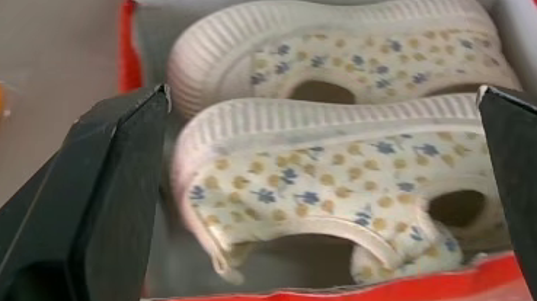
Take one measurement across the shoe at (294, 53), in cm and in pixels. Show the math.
Physical span ~ 15.0 cm
Edge pixels: (169, 62), (498, 40)
Span in the image = sqrt((498 - 169)**2 + (62 - 40)**2) = 330 px
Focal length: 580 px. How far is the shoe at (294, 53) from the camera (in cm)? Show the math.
Depth = focal length * physical span / span in the image = 580 * 15.0 / 330 = 26.4 cm
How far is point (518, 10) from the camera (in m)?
0.274
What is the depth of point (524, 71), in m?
0.272
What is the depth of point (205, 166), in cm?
20.7
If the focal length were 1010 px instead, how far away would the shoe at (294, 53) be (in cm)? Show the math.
Depth = focal length * physical span / span in the image = 1010 * 15.0 / 330 = 45.9 cm
